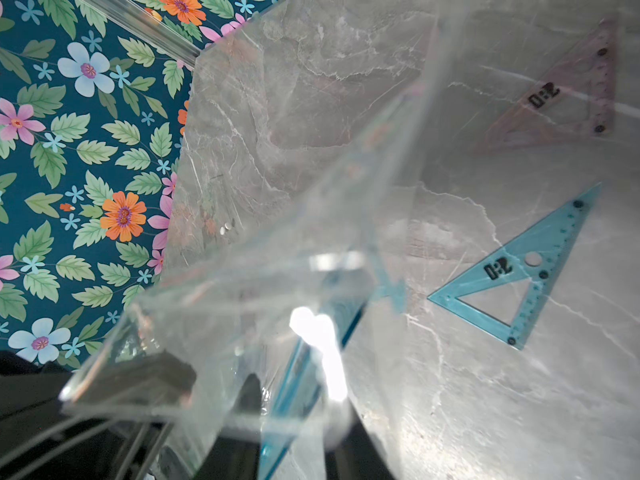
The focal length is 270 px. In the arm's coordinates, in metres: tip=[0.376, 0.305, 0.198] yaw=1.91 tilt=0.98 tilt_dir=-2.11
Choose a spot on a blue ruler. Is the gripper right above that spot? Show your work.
Blue ruler: pixel (547, 239)
Going straight down, the gripper lands at: (436, 338)
Offset right in the image ≈ 0.079 m
Offset up in the image ≈ 0.069 m
Image right, in the arm's axes = (cos(yaw), sin(yaw)) = (cos(1.91), sin(1.91)) = (-0.333, 0.943)
Image up, in the arm's axes = (-sin(yaw), cos(yaw)) = (-0.943, -0.333)
Move = offset right × image right + offset up × image up = 0.079 × (-0.333, 0.943) + 0.069 × (-0.943, -0.333) = (-0.091, 0.052) m
Target = tip + move = (0.376, 0.305) + (-0.091, 0.052) = (0.285, 0.357) m
Distance to move = √((-0.091)² + 0.052²) = 0.105 m
Lined up (within 0.02 m)? 0.105 ≥ 0.02, so no
